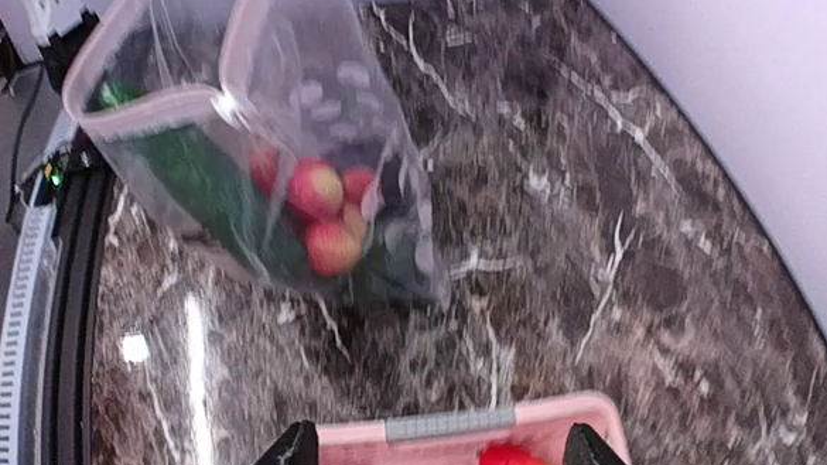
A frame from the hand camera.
From the camera's view, the hand is located, with respect to the dark green cucumber, on the right.
Toward the dark green cucumber, the grey handle strip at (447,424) must move in the image in this vertical direction: up.
If the robot picked up the grey handle strip, it would carry it to the dark green cucumber by moving it to the left in the frame.
